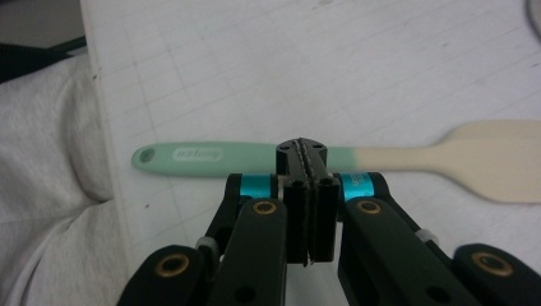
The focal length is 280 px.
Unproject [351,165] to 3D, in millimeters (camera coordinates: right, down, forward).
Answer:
(38, 5, 127)

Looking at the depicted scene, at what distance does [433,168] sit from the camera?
120mm

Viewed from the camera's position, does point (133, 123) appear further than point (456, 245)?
Yes

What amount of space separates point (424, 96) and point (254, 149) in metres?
0.091

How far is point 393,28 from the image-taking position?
16.8 cm

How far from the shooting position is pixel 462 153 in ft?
0.398

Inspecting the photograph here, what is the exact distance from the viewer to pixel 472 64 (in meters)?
0.146

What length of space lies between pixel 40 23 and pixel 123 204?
1.791 m

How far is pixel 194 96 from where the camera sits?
0.158 metres

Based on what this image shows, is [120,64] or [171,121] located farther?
[120,64]

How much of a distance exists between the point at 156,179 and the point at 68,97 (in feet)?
0.676

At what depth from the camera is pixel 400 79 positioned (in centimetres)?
14.7

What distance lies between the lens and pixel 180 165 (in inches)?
5.27

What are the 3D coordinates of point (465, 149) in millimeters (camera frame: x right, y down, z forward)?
(87, -2, 122)

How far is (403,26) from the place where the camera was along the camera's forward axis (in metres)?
0.168

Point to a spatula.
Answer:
(332, 157)

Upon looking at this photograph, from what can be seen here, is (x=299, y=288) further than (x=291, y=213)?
Yes

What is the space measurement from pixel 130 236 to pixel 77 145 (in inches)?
7.29
